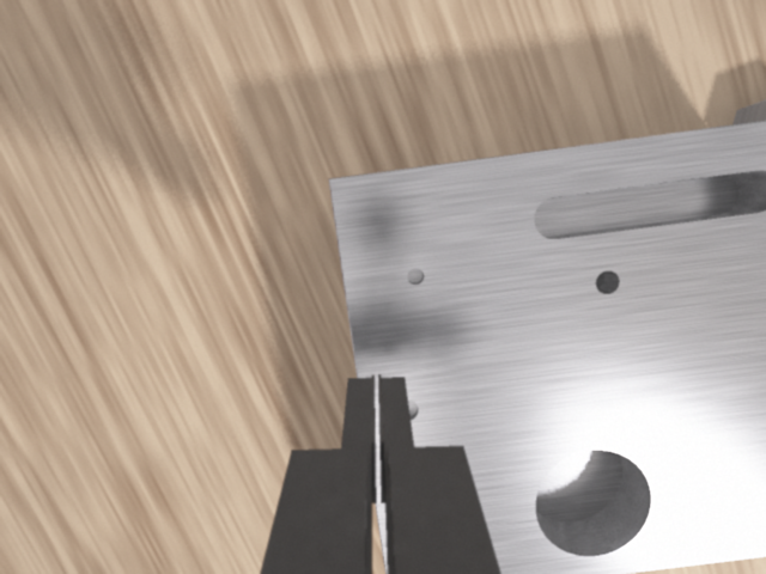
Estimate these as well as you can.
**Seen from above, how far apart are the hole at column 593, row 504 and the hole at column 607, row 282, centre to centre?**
95 millimetres

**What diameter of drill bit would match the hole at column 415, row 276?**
7 millimetres

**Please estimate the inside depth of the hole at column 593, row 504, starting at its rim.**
23 millimetres

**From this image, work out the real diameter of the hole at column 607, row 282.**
10 millimetres

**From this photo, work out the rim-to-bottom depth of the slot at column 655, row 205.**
19 millimetres

